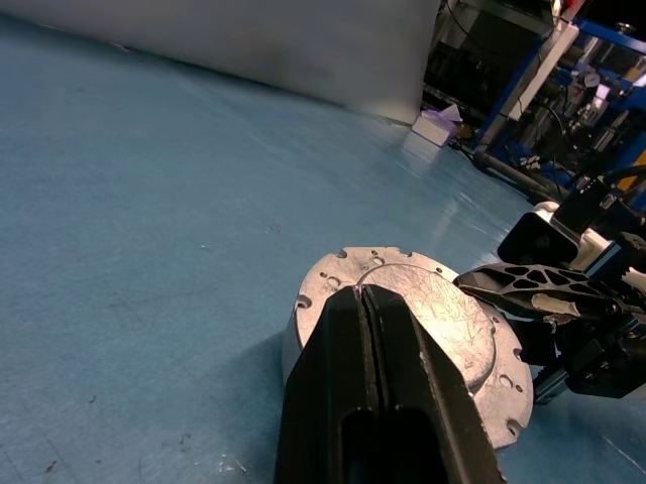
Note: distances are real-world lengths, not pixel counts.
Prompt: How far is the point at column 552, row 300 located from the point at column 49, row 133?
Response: They're about 29.0 centimeters apart.

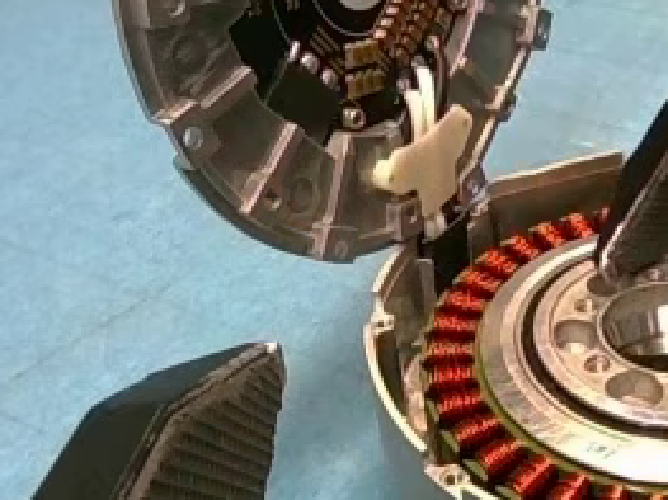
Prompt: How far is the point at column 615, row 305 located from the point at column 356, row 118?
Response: They're about 5.0 centimeters apart.

